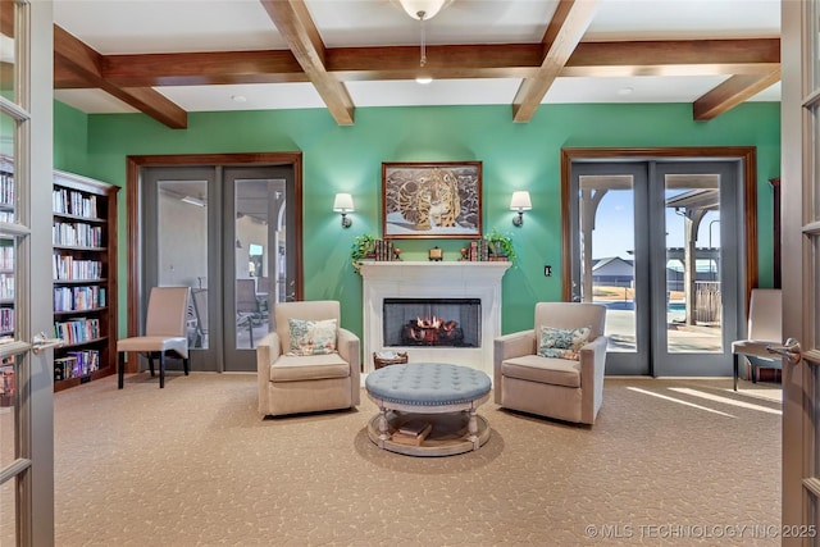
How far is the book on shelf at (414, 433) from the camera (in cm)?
270.3
